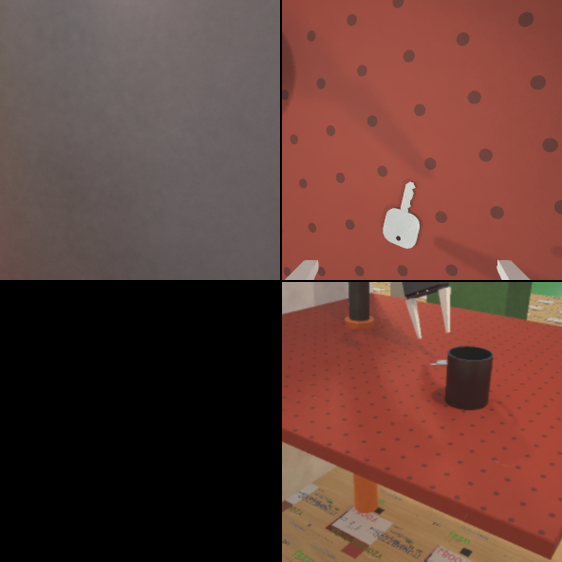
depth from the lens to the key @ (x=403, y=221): 214 millimeters
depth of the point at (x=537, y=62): 178 millimeters
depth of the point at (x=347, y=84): 222 millimeters
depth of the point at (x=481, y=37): 187 millimeters
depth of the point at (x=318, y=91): 231 millimeters
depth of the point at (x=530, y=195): 186 millimeters
